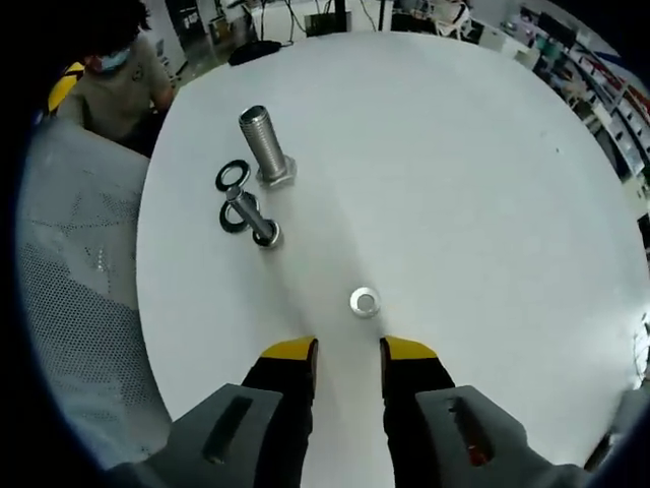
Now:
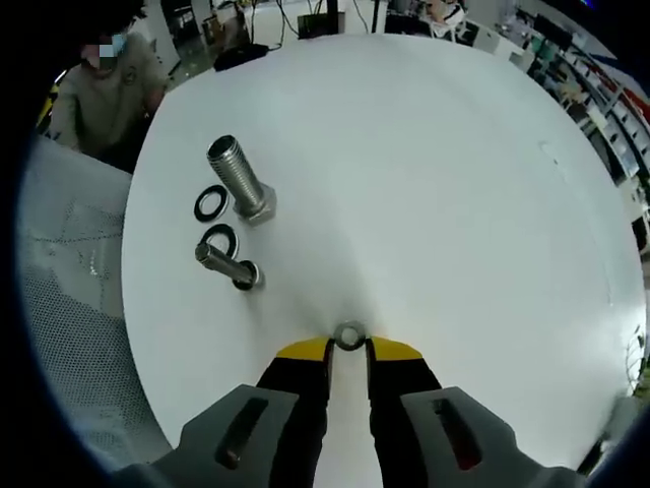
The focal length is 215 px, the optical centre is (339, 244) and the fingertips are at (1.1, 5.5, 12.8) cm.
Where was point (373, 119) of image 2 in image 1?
[383, 107]
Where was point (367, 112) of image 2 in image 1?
[377, 100]
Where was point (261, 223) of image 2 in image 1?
[281, 189]
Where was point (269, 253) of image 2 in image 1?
[288, 216]
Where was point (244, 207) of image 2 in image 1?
[266, 174]
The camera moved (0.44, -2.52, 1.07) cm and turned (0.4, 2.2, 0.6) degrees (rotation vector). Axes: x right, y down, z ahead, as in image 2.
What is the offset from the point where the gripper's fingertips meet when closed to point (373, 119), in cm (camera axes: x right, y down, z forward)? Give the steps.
In image 1: (383, 107)
Lens distortion: too large to triangulate
Depth: about 18.7 cm
Right of the camera: about 3.4 cm
Down from the camera: about -12.5 cm
From the fingertips = (right, down, depth) - fingertips = (3.4, -12.5, 18.7) - (1.1, 5.5, 12.8) = (2.3, -18.0, 5.9) cm
Would closing now pinch that exact spot? no
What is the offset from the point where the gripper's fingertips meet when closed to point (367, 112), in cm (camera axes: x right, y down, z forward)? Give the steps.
In image 1: (377, 100)
Lens distortion: too large to triangulate
Depth: about 19.1 cm
Right of the camera: about 2.9 cm
Down from the camera: about -13.6 cm
From the fingertips = (right, down, depth) - fingertips = (2.9, -13.6, 19.1) - (1.1, 5.5, 12.8) = (1.8, -19.1, 6.3) cm
Would closing now pinch that exact spot? no
